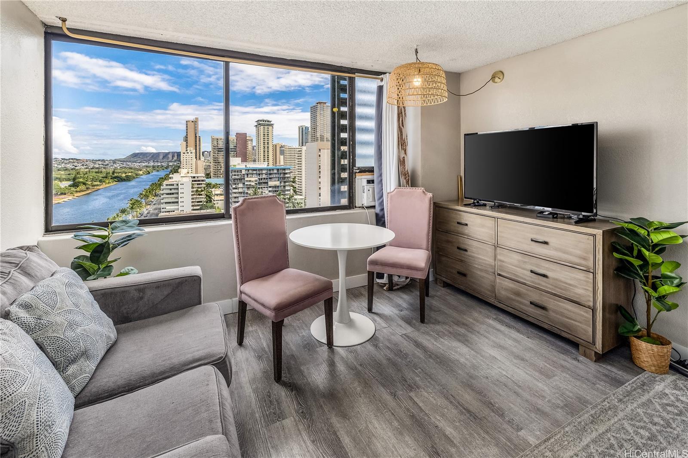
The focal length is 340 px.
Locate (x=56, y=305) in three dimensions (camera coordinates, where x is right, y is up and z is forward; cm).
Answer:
(-116, -31, 136)

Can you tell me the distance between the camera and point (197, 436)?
1.06 metres

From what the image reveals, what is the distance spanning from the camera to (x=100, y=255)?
227 cm

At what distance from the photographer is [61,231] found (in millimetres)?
2594

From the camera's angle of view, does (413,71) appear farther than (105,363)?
Yes

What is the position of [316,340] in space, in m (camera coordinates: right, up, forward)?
(-0.21, -0.85, 2.57)

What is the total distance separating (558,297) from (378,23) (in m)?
2.37

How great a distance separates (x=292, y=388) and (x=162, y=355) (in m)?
0.81

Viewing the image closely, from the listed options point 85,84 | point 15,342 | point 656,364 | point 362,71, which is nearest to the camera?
point 15,342

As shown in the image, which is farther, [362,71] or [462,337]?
[362,71]

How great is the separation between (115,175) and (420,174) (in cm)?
287

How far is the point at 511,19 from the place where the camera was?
93.0 inches

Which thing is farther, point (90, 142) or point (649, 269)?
point (90, 142)

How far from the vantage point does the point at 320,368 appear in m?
2.22

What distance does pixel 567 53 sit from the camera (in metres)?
2.77

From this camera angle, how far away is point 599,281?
220 centimetres

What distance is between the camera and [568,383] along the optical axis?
2.03 meters

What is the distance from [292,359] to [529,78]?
315cm

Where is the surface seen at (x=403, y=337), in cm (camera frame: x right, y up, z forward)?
(46, -83, 260)

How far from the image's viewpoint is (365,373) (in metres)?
2.16

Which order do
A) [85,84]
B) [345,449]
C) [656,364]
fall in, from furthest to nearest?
[85,84] > [656,364] > [345,449]

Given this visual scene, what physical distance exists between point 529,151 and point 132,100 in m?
3.29

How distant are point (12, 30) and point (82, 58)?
1.99 ft
